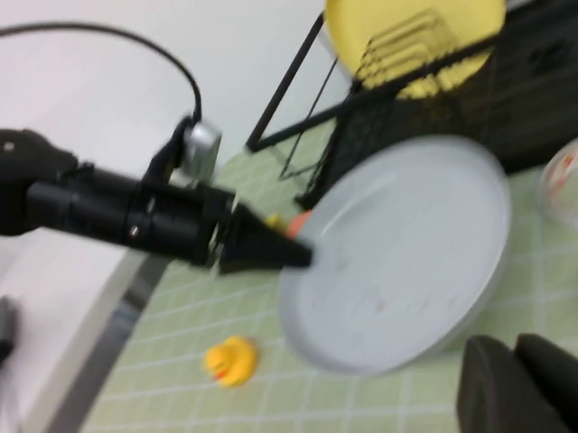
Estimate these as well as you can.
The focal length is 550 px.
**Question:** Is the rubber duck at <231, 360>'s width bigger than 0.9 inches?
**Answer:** yes

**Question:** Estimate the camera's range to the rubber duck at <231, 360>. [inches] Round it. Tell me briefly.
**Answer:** Close to 20 inches.

